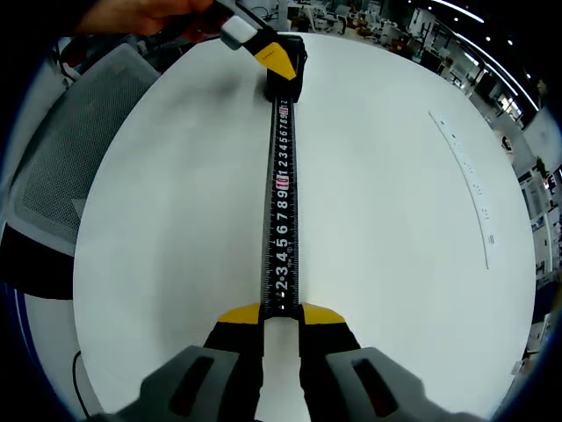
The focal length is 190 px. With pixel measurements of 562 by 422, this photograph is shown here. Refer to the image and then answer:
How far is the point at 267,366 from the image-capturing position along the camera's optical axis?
0.11 meters

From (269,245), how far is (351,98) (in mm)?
239

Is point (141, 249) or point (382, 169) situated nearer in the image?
point (141, 249)

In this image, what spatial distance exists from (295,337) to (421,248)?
140 millimetres

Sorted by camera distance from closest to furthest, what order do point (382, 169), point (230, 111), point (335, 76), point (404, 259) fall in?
point (404, 259)
point (382, 169)
point (230, 111)
point (335, 76)

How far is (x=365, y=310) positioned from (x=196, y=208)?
166mm

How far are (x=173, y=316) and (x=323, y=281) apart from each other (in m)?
0.13

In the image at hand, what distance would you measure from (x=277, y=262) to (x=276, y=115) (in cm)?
14.9

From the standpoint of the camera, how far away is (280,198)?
0.455 ft

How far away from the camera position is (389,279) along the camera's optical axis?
134 mm

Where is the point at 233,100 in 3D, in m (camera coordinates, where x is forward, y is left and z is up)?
(0.206, 0.067, 0.154)

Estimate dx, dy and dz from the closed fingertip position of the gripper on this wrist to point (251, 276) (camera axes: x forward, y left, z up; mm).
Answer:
(8, 28, 17)

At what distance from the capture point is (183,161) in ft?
0.56

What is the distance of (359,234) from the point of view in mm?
147

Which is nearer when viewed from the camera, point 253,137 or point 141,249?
point 141,249

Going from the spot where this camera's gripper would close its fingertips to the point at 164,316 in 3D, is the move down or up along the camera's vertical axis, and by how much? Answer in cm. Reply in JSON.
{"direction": "down", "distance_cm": 2.1}

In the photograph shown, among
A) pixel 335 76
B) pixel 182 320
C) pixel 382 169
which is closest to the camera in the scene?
pixel 182 320

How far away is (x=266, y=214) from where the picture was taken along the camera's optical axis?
0.472 feet

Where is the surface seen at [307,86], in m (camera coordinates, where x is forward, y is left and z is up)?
(0.222, -0.035, 0.190)

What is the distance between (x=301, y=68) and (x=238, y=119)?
3.81 inches

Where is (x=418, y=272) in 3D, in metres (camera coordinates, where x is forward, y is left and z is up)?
(0.135, -0.125, -0.051)

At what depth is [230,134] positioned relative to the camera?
0.18m

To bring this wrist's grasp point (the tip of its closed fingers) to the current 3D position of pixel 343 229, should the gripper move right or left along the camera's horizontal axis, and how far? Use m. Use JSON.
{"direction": "right", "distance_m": 0.045}

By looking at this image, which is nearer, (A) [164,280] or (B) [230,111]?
(A) [164,280]

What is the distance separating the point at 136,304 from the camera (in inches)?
4.61

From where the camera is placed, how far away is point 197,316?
119mm

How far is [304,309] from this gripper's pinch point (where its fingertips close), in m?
0.03
